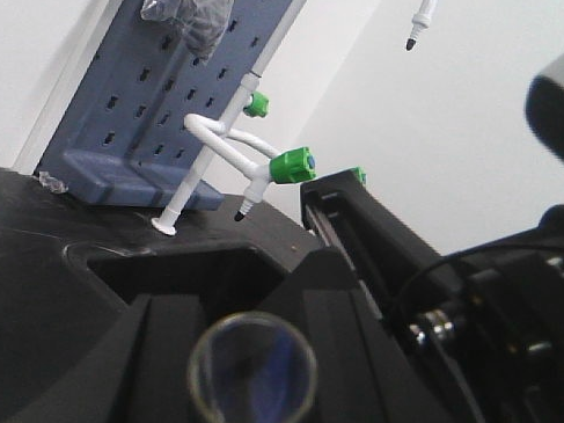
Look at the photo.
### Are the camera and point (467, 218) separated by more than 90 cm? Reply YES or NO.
YES.

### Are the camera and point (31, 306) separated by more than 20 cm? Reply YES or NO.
YES.

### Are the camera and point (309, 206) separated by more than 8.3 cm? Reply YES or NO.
YES.

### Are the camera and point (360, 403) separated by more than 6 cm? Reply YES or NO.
YES.

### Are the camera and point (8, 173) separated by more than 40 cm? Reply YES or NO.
YES.

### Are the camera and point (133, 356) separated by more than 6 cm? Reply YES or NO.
YES.

